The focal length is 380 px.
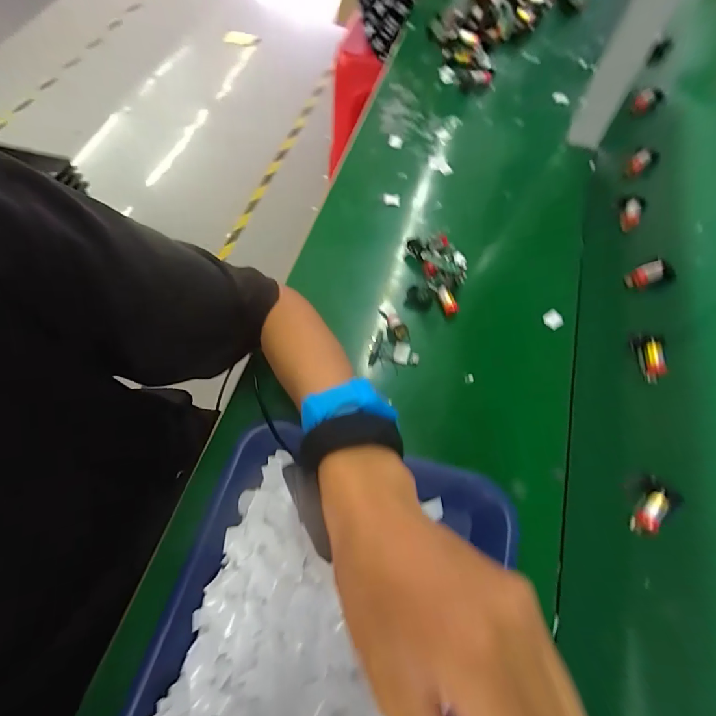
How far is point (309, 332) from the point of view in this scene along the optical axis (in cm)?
33.1

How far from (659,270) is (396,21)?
1.01 meters

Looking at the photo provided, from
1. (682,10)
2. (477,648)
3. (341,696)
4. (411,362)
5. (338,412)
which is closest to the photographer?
(477,648)

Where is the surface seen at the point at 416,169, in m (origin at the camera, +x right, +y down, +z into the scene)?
(0.082, -0.263, 0.528)

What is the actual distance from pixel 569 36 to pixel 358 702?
1.06m

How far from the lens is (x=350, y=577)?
0.560ft

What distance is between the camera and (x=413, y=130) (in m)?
0.57

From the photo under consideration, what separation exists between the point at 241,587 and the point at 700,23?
7.418ft

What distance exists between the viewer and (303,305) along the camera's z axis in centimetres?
33.6

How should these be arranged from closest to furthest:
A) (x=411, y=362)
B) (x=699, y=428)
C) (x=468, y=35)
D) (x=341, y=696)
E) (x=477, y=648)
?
(x=477, y=648) < (x=341, y=696) < (x=411, y=362) < (x=468, y=35) < (x=699, y=428)

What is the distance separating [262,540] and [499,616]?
9.62 inches

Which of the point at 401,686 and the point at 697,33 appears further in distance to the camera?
the point at 697,33

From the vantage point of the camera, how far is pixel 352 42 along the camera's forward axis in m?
1.19

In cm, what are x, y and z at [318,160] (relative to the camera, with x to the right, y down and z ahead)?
(-17.5, -86.9, 166.0)

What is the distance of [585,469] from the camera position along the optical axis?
3.541 ft

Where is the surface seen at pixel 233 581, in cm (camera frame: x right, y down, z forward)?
(-10.1, 18.1, 30.6)

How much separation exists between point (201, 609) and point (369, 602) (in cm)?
21.2

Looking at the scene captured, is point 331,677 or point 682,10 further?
point 682,10

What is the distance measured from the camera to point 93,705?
1.120ft

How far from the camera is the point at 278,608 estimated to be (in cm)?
30.2

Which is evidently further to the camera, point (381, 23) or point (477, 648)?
point (381, 23)

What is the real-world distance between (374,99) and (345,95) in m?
0.81

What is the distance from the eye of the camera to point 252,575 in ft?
1.01
